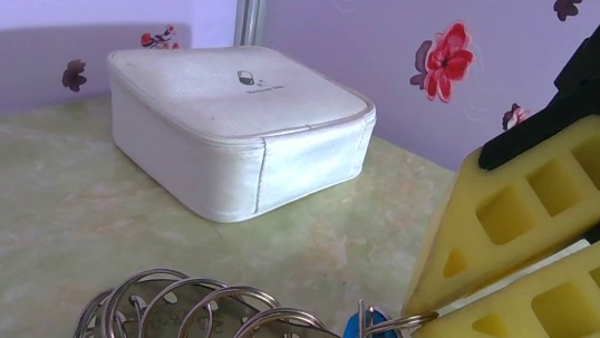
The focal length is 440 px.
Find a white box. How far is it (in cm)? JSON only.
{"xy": [241, 129], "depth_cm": 40.4}
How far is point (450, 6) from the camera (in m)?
0.638
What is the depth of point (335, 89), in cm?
56.0
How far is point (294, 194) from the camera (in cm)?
48.6
